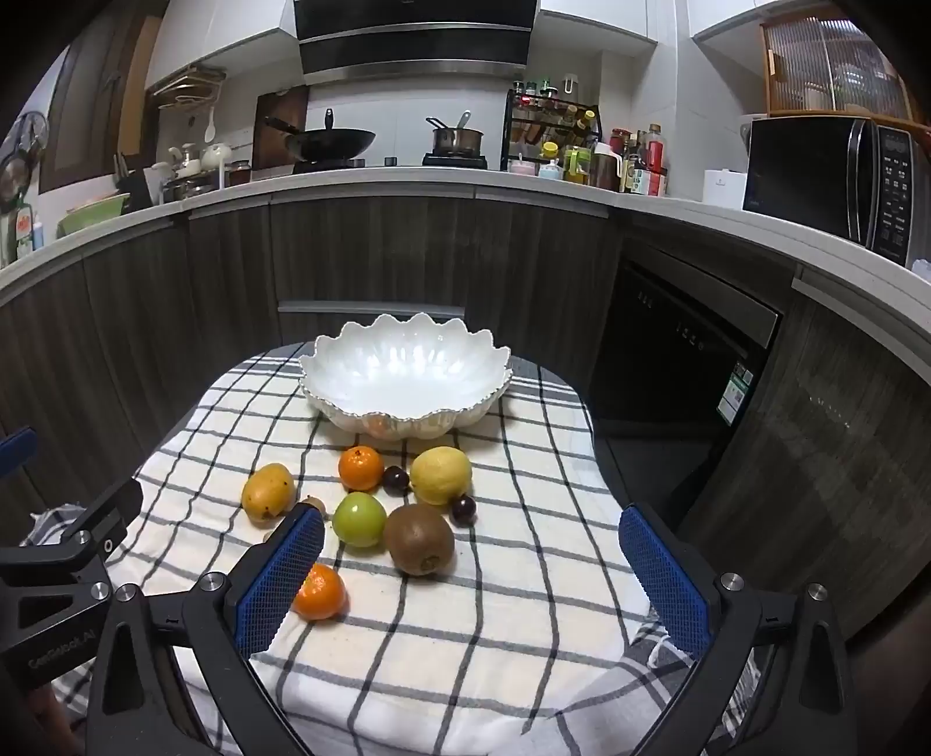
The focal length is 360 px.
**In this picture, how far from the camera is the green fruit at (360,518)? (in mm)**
275

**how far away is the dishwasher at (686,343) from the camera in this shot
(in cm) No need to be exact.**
54

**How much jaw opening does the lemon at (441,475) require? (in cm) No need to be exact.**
6

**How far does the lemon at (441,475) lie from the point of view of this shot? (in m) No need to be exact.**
0.32

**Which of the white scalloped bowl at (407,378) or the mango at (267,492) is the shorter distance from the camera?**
mango

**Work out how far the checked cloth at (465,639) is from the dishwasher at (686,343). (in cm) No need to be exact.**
57

